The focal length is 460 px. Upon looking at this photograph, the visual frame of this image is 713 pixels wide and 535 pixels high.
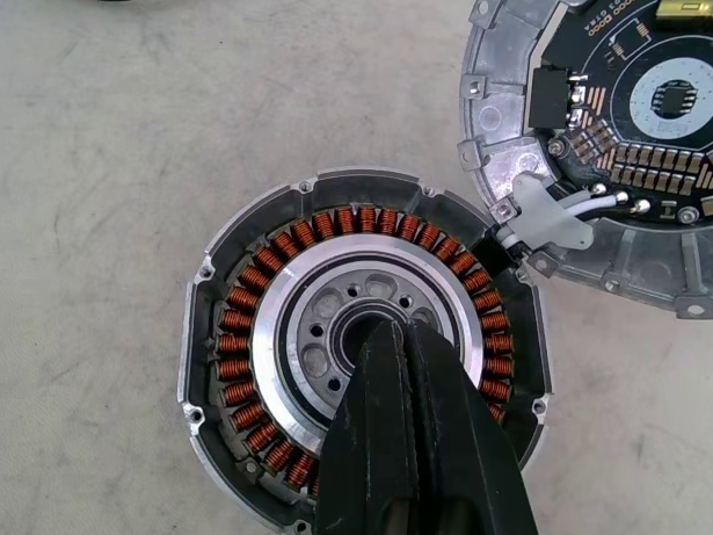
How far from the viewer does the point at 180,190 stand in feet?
0.541

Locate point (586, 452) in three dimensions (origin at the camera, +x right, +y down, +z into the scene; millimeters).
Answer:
(75, 61, 149)

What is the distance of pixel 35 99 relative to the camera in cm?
17.1

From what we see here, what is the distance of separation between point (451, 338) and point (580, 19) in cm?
8.2

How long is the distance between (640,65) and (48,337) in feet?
0.598

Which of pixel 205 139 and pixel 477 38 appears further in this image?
pixel 205 139

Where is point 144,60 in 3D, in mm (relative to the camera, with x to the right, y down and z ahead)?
(-86, -84, 182)

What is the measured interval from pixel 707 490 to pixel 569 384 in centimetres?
5.6

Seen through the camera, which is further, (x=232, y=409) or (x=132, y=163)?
(x=132, y=163)

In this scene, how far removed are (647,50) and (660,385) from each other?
0.114 m

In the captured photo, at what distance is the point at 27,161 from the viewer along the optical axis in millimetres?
162

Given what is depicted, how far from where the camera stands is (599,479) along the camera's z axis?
0.480ft

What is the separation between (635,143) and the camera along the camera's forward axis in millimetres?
109

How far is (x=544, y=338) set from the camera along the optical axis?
0.415 feet

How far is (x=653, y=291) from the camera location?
11.2 cm

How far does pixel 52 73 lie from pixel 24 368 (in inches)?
4.52

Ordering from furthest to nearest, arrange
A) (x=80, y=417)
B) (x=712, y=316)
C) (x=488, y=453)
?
(x=80, y=417)
(x=712, y=316)
(x=488, y=453)

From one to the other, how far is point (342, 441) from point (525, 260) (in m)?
0.086

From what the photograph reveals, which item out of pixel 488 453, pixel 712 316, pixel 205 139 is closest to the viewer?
pixel 488 453

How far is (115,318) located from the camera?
14.7cm

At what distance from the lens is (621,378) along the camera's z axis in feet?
0.519

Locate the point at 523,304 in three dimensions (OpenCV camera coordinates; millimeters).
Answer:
(48, 11, 131)
